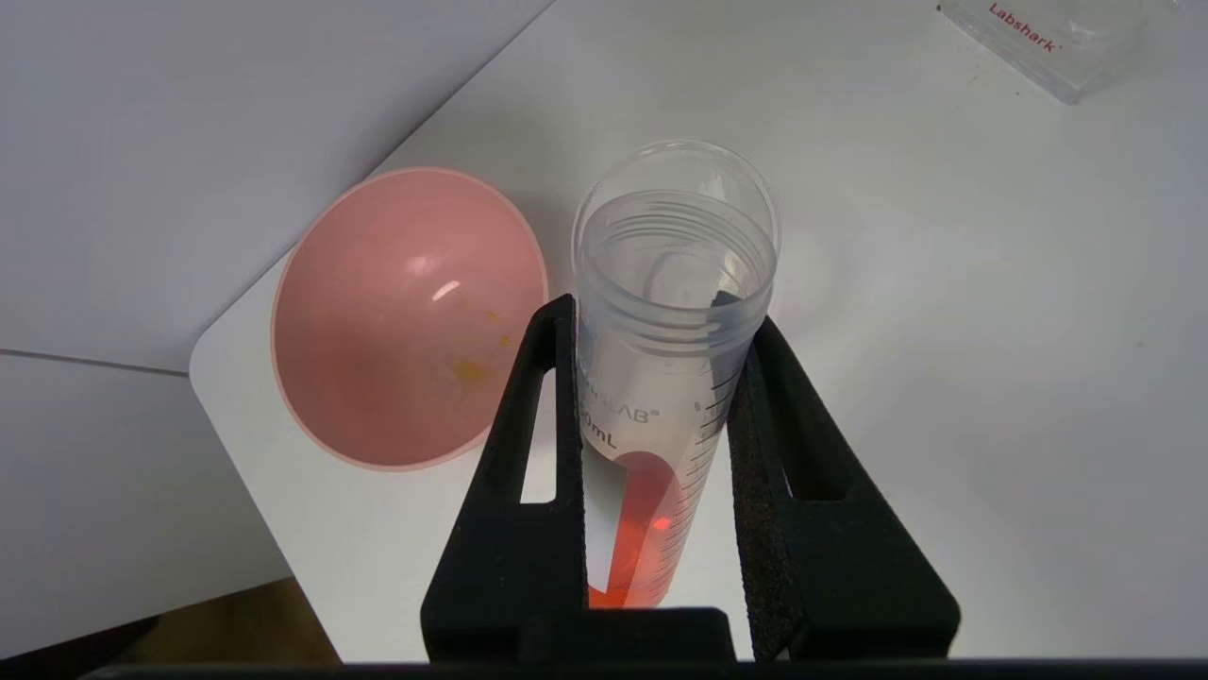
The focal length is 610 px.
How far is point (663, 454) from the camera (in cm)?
11.4
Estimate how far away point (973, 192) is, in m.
0.310
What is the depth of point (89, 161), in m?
0.283
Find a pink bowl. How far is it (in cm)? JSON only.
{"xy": [412, 289], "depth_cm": 36.1}
